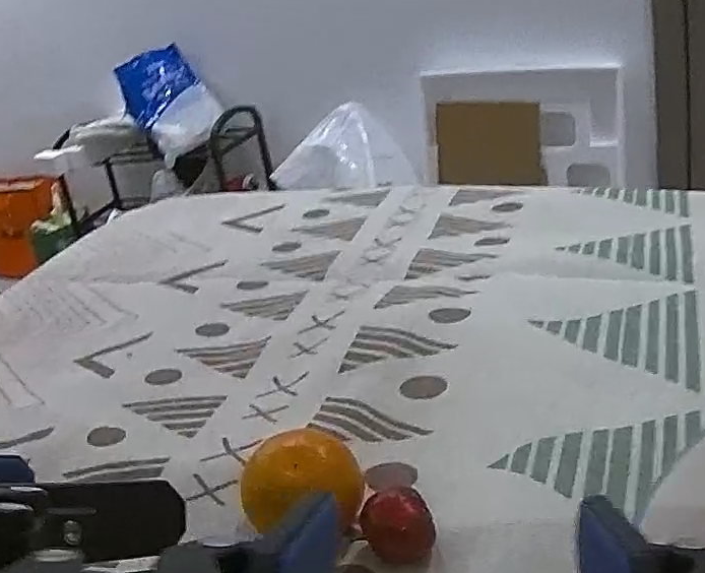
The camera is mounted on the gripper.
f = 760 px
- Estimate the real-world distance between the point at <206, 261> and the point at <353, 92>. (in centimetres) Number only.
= 146.3
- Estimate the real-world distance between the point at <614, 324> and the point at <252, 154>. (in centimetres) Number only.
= 179.6
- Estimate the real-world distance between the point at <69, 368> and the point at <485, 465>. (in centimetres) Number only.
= 23.5
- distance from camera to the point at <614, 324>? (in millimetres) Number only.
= 316
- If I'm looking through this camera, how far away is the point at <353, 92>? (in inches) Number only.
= 73.1
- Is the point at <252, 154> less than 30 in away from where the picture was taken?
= No
